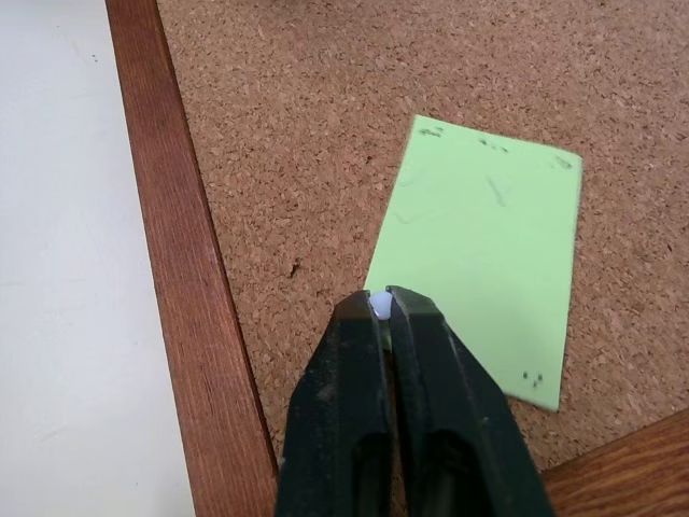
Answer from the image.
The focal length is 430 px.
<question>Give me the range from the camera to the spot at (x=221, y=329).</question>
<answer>104 mm</answer>
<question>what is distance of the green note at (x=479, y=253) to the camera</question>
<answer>115 mm</answer>
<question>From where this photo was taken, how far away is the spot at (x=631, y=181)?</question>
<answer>126 mm</answer>
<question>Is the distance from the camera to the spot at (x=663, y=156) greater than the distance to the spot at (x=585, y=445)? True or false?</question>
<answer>True</answer>
